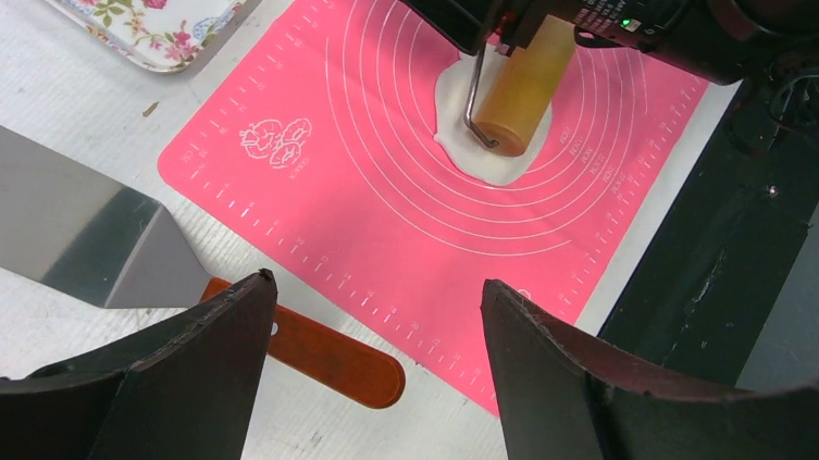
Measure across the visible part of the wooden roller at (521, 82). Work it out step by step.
Physical size ≈ 3.9 cm
Opposite edges: (500, 72), (551, 97)
Apparent size = √((551 − 500)² + (97 − 72)²) = 57 px
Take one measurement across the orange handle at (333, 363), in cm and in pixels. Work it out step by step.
Physical size ≈ 2.4 cm
Opposite edges: (324, 384), (346, 336)
Apparent size = √((346 − 324)² + (384 − 336)²) = 53 px
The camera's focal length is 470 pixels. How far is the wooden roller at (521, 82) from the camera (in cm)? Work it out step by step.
Depth = focal length × physical size / apparent size = 470 × 3.9 / 57 = 32.2 cm
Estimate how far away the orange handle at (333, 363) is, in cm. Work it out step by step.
Depth = focal length × physical size / apparent size = 470 × 2.4 / 53 = 21.3 cm
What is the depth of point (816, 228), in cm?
42.3
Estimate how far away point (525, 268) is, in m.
0.348
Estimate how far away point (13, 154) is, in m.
0.268
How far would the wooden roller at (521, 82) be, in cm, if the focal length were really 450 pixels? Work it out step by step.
Depth = focal length × physical size / apparent size = 450 × 3.9 / 57 = 30.8 cm
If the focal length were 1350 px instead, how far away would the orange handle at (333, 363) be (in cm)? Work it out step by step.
Depth = focal length × physical size / apparent size = 1350 × 2.4 / 53 = 61.1 cm
